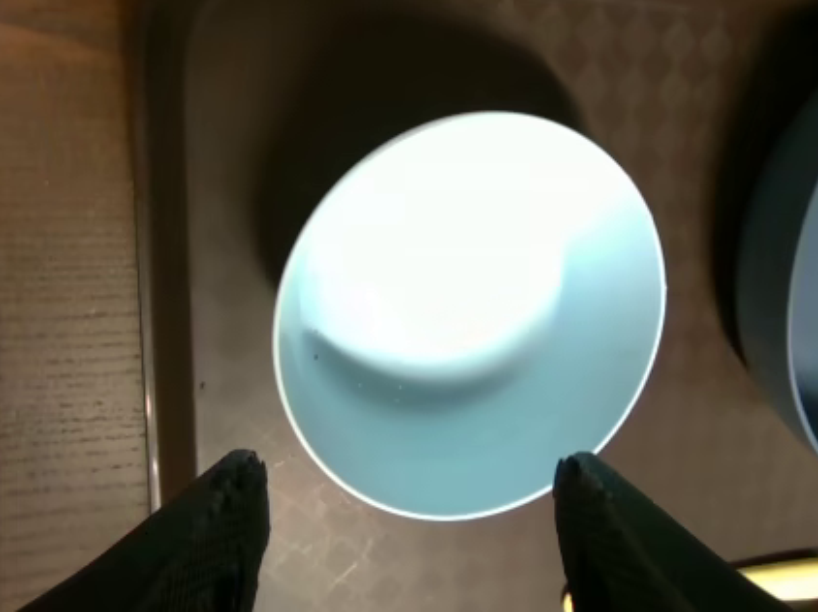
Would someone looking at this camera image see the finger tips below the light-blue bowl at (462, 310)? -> Yes.
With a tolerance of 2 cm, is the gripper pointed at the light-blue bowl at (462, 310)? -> No.
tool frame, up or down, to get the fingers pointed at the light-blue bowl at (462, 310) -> Down.
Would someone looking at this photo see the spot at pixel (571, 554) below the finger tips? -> Yes.
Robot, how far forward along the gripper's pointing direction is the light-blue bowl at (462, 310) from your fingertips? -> 0.124 m.
